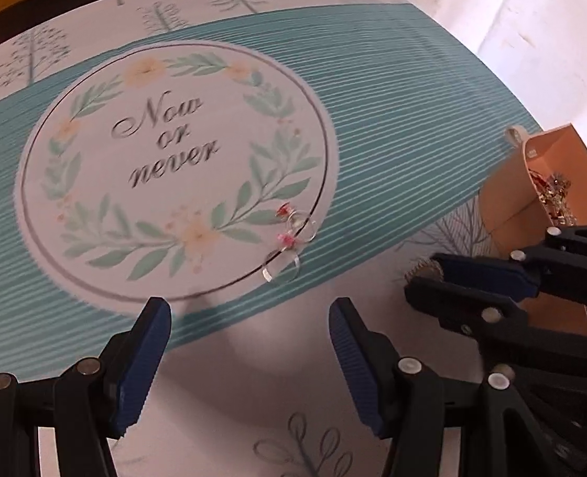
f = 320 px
i need the depth for the spot at pixel (398, 187)
(in millimetres) Answer: The spot at pixel (398, 187) appears at a camera distance of 184 mm.
Check if the spot at pixel (336, 16) is closer to camera than the spot at pixel (300, 359). Reply YES or NO. Answer: NO
need distance the spot at pixel (336, 16) to the spot at pixel (298, 429)
(in millimetres) Answer: distance from the spot at pixel (336, 16) to the spot at pixel (298, 429) is roughly 328 mm
Which is the far one, the spot at pixel (458, 278) or the spot at pixel (134, 157)? Answer: Of the pair the spot at pixel (458, 278) and the spot at pixel (134, 157), the one farther out is the spot at pixel (134, 157).
camera to the spot at pixel (298, 429) distance pls
(in millimetres) Answer: Looking through the camera, the spot at pixel (298, 429) is about 127 mm away.
